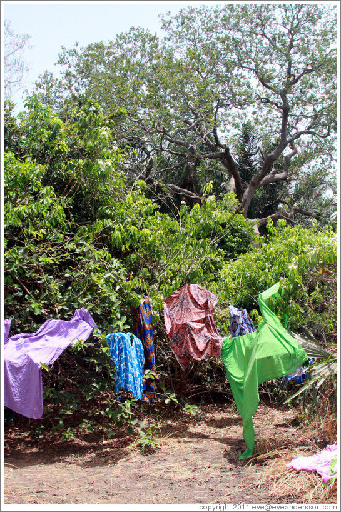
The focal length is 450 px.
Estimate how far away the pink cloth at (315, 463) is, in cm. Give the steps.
Opposite edges: (286, 466), (337, 448)
Actual span ~ 41.3 cm
Span in pixels = sqrt((337 - 286)**2 + (466 - 448)**2) = 54 px
Depth = focal length * actual span / span in pixels = 450 * 41.3 / 54 = 344.2 cm
